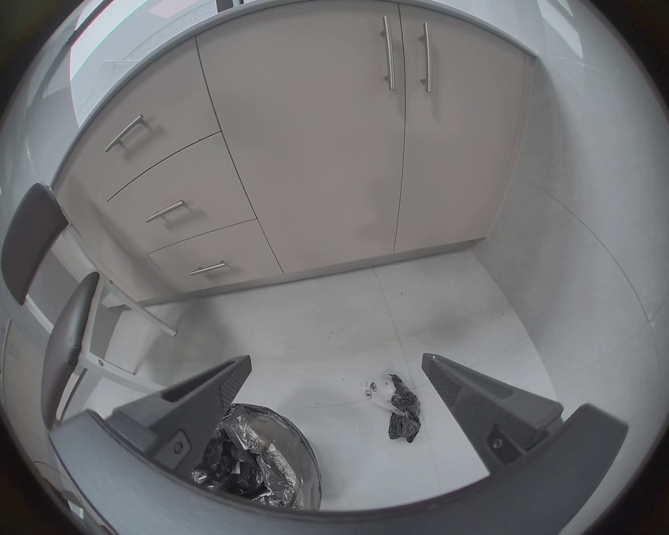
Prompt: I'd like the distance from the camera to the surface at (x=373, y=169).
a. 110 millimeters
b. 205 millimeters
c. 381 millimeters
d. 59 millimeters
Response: c

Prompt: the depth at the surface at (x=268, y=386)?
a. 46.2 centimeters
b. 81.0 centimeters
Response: a

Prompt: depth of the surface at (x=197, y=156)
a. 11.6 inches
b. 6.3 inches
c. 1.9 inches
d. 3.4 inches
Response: a

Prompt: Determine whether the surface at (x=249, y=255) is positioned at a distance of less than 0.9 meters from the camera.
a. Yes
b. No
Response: a

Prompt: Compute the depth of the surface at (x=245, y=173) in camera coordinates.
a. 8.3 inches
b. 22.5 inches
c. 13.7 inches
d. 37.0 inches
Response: c

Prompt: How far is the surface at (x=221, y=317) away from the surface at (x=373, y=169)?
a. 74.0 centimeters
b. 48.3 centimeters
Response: a

